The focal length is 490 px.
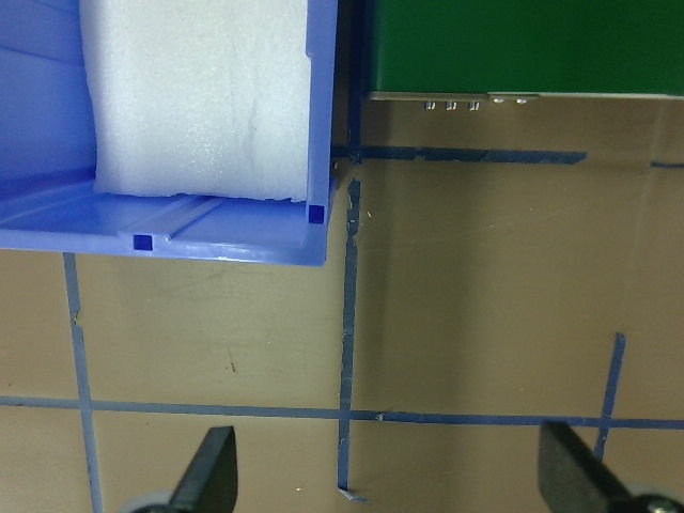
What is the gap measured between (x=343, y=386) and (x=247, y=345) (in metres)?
0.094

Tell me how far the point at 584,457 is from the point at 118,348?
1.370ft

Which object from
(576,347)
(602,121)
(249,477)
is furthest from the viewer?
(249,477)

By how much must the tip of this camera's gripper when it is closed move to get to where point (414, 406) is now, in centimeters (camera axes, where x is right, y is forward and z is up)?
(5.0, 29.3, -8.0)

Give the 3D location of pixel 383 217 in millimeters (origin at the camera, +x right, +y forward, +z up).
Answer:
(30, 405, 31)

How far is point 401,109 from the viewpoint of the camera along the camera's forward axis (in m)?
0.380

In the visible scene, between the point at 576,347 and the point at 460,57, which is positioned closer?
the point at 460,57

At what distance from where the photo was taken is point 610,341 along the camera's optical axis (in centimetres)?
43.1

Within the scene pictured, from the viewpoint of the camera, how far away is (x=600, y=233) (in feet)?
1.325

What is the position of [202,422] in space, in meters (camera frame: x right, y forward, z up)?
(-0.135, 0.463, -0.157)

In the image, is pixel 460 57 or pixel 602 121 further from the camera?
pixel 602 121

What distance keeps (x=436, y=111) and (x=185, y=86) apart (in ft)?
0.619

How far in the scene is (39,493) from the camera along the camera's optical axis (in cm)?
48.9

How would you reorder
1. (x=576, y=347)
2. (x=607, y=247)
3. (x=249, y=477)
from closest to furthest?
1. (x=607, y=247)
2. (x=576, y=347)
3. (x=249, y=477)

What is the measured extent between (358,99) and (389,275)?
144 mm

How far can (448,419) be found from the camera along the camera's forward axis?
457 mm

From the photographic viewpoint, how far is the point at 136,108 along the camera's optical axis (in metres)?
0.366

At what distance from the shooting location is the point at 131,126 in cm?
36.9

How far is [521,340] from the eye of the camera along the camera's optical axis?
1.418ft

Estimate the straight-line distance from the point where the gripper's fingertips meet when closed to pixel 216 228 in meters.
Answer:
0.190

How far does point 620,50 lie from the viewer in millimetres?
305

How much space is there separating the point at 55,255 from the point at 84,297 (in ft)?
0.140

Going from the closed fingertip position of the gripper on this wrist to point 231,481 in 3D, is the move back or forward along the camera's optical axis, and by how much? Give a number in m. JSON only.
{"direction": "back", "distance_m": 0.020}

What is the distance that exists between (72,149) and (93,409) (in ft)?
0.812

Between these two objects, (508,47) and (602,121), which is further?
(602,121)

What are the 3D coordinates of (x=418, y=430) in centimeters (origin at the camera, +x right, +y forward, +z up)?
(6.7, 46.0, -16.3)

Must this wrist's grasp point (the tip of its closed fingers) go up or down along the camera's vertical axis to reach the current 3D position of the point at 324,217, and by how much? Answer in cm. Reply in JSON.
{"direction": "up", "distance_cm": 8.0}
